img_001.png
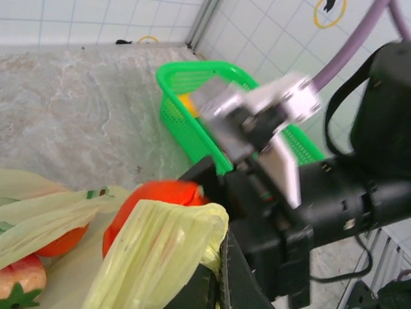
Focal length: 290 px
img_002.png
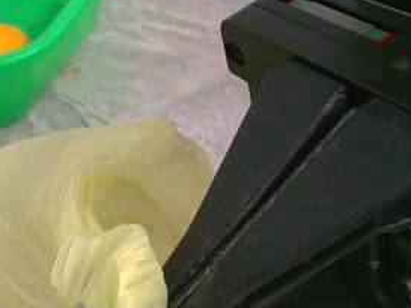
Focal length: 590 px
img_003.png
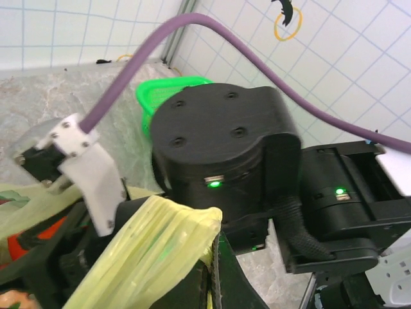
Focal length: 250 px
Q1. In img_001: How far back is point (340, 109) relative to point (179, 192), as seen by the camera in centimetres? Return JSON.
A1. {"estimate_cm": 50.3}

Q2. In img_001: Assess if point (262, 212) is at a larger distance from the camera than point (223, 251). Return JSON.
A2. {"estimate": true}

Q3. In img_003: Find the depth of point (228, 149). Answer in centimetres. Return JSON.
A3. {"estimate_cm": 10.4}

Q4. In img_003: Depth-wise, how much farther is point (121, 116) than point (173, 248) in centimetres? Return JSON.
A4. {"estimate_cm": 48.9}

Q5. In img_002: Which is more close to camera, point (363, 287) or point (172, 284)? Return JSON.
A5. {"estimate": "point (172, 284)"}

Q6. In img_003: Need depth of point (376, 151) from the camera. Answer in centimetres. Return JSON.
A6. {"estimate_cm": 17.8}

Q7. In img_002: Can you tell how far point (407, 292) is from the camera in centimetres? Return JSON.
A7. {"estimate_cm": 14.4}

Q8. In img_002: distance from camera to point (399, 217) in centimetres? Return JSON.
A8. {"estimate_cm": 12.0}

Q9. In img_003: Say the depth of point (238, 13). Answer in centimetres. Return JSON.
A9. {"estimate_cm": 70.4}

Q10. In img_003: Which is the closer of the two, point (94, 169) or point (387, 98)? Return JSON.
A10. {"estimate": "point (94, 169)"}

